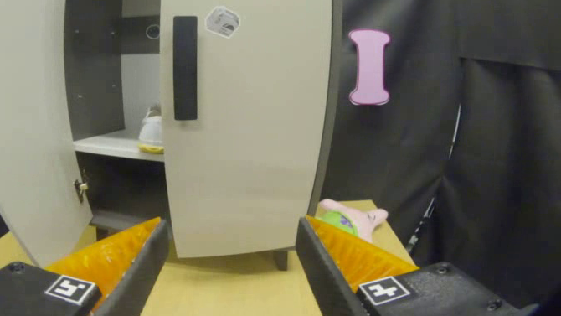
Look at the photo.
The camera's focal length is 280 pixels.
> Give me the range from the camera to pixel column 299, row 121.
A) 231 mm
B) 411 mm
B)
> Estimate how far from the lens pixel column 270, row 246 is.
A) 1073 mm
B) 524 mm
B)
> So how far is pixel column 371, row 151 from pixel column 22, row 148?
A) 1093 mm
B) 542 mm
A)
